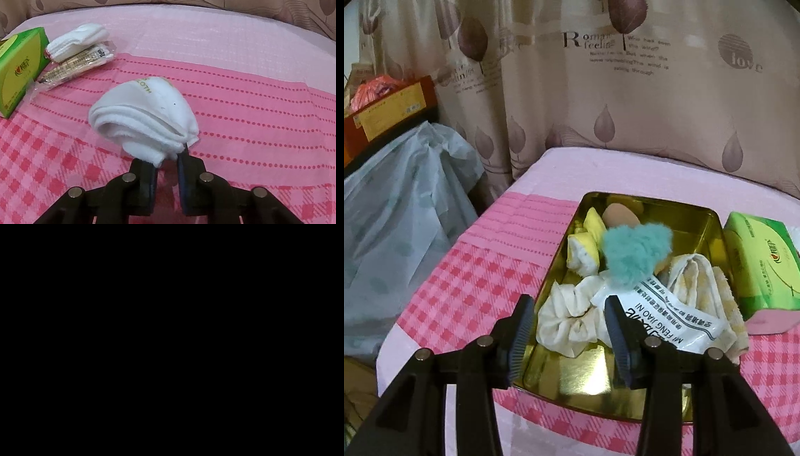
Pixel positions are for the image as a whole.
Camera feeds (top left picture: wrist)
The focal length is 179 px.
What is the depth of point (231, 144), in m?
0.141
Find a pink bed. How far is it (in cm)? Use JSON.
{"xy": [254, 64], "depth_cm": 21.2}
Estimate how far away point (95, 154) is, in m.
0.138
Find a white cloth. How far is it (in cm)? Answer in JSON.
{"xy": [146, 114], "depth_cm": 10.1}
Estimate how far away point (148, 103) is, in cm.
10.9
